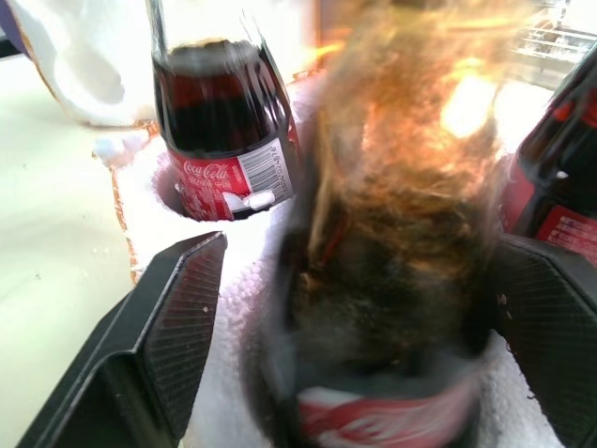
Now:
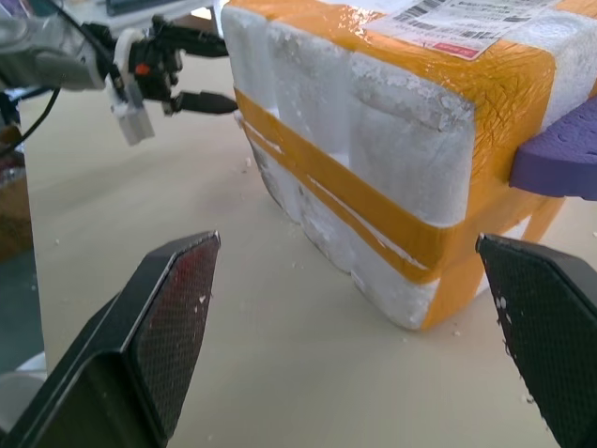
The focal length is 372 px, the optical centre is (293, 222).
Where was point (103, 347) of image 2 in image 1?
on the gripper
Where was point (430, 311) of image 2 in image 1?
out of view
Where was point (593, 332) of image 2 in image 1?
on the gripper
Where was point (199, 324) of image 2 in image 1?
on the gripper
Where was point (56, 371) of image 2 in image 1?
on the gripper
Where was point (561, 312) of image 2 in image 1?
on the gripper
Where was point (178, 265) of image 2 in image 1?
on the gripper
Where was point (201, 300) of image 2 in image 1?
on the gripper
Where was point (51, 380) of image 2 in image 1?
on the gripper
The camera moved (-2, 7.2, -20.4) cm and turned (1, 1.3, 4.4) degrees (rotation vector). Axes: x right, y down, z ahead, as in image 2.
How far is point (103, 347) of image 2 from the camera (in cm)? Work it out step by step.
Match in image 1: it moves with the camera, so can't triangulate
Depth ≈ 5.7 cm
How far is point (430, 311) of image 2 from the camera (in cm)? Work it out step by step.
Match in image 1: out of view, so can't triangulate
Depth ≈ 25.0 cm
